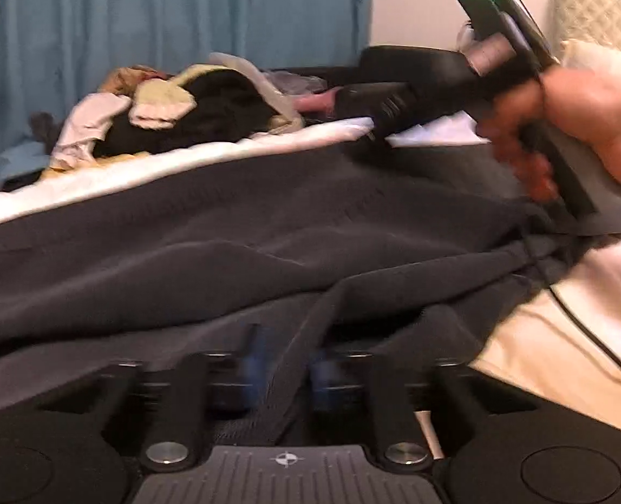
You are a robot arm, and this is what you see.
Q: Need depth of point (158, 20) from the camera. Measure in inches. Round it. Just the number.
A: 48
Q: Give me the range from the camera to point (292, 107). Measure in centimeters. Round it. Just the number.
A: 123
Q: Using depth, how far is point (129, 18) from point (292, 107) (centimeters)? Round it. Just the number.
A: 69
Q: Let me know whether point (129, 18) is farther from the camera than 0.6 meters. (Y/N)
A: Y.
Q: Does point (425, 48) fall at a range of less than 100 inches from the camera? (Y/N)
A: Y.
